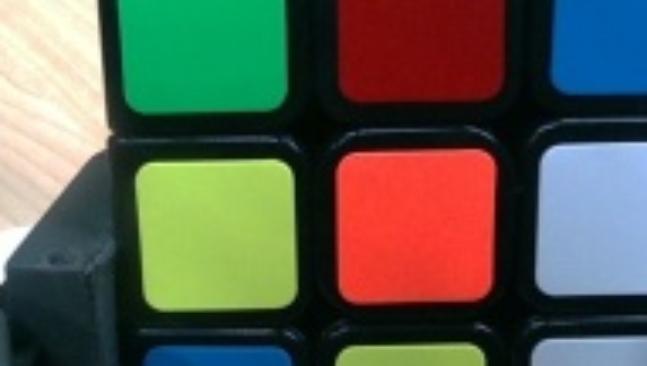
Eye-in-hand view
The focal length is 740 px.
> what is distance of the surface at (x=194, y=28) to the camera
Looks like 71 millimeters.
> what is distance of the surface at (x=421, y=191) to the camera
Looks like 74 millimeters.
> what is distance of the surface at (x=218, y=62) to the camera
Looks like 71 millimeters.
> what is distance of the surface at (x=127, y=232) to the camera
Looks like 76 millimeters.
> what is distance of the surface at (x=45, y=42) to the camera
Looks like 293 millimeters.
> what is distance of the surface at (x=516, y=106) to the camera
Looks like 73 millimeters.
